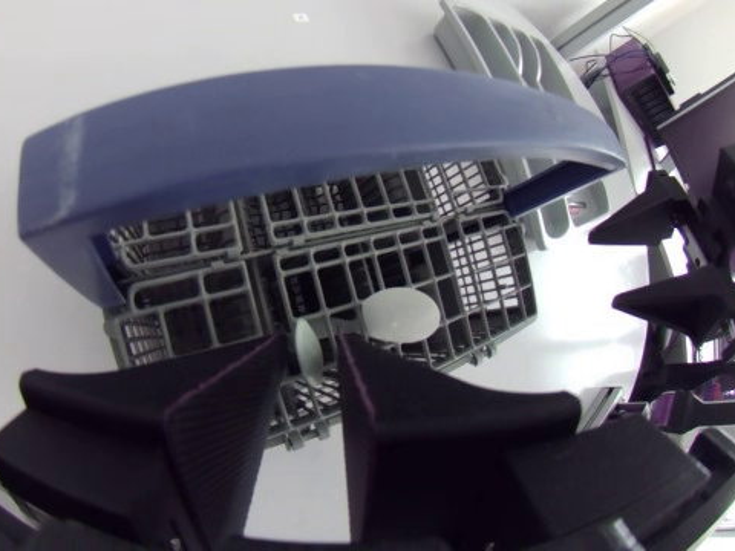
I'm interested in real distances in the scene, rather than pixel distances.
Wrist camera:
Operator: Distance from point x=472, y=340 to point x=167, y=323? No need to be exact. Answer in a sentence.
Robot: The distance of point x=167, y=323 from point x=472, y=340 is about 143 millimeters.
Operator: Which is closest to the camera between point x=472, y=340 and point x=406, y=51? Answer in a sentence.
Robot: Of point x=472, y=340 and point x=406, y=51, nearest the camera position is point x=472, y=340.
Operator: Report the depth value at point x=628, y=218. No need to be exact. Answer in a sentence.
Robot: From the viewpoint of this photo, point x=628, y=218 is 188 millimeters away.
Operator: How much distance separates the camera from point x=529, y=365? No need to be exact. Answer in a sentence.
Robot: Point x=529, y=365 is at a depth of 368 millimeters.
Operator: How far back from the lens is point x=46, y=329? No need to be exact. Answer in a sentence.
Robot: Point x=46, y=329 is at a depth of 163 millimeters.
